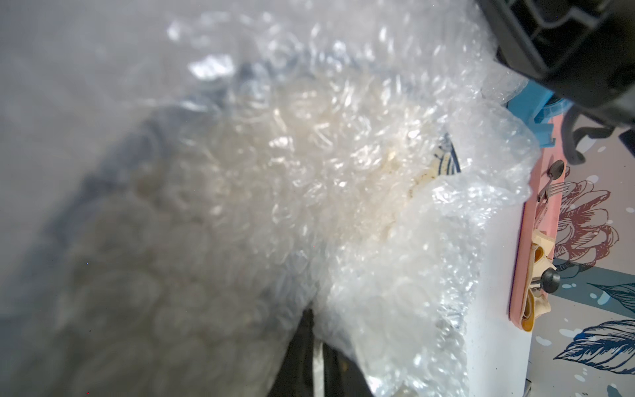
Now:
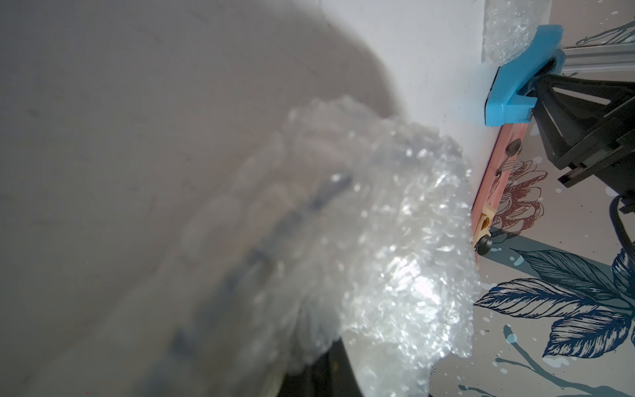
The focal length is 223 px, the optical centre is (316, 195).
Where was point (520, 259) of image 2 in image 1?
[604, 296]
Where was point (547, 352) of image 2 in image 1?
out of view
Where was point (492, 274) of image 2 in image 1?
[572, 317]
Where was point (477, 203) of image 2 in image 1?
[524, 233]
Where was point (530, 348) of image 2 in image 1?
out of view
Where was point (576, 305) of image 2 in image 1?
out of view
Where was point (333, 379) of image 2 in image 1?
on the gripper
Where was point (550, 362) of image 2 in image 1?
out of view
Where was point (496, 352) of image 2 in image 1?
out of view
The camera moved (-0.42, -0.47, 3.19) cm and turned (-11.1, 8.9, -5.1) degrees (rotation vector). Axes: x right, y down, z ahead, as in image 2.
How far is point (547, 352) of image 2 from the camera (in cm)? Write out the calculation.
Match in image 1: out of view, so can't triangulate
Depth by eye ≈ 55.2 cm
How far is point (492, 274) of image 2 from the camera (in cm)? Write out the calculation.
Match in image 1: (572, 317)
Lens distortion: small, but non-square pixels can throw off triangulation
Depth by eye ≈ 63.5 cm
